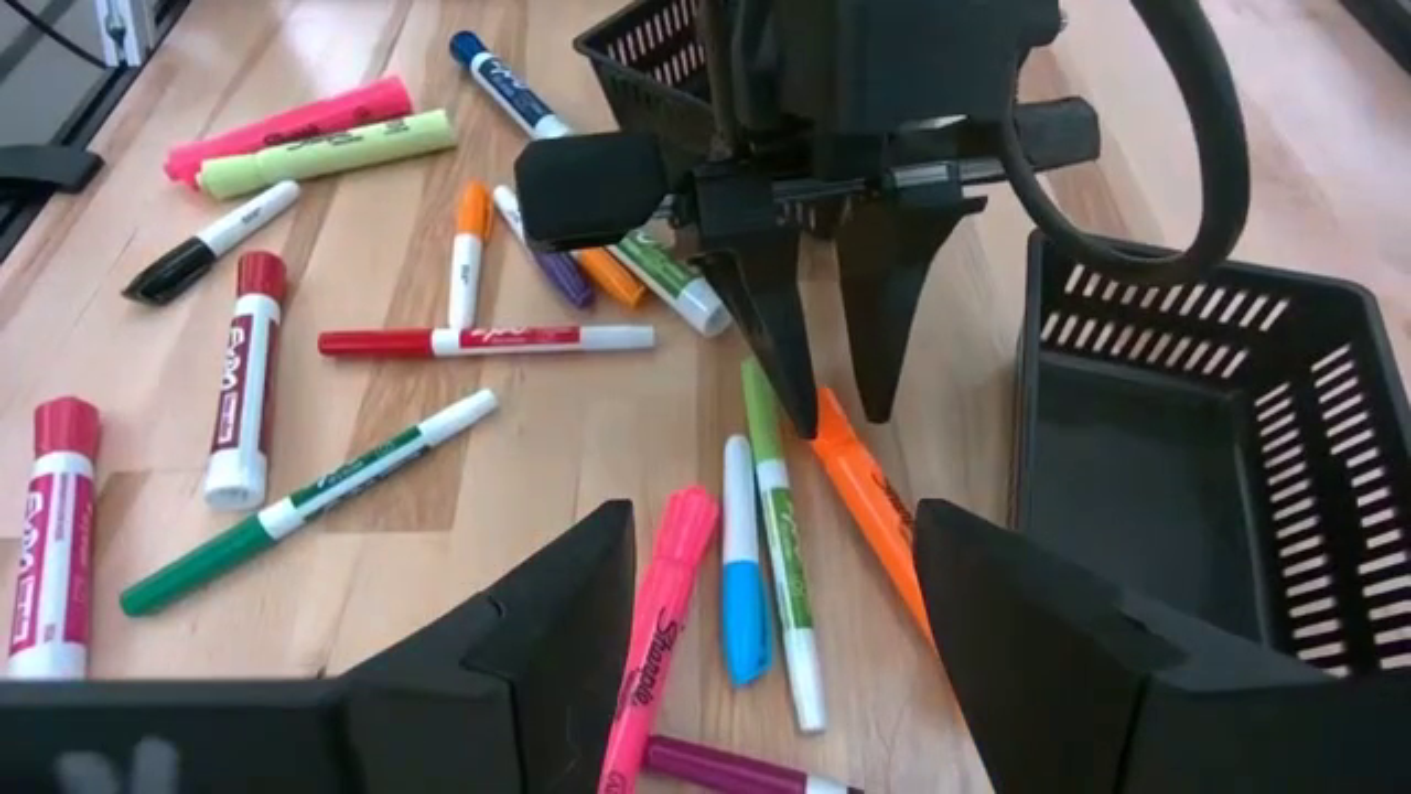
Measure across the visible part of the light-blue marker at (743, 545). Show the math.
Physical size: about 8.7 cm
Edges: (740, 435), (748, 682)
Size in pixels = sqrt((748 - 740)^2 + (682 - 435)^2) = 247 px
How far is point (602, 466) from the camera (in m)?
0.267
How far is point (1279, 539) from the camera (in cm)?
24.2
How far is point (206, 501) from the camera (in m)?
0.258
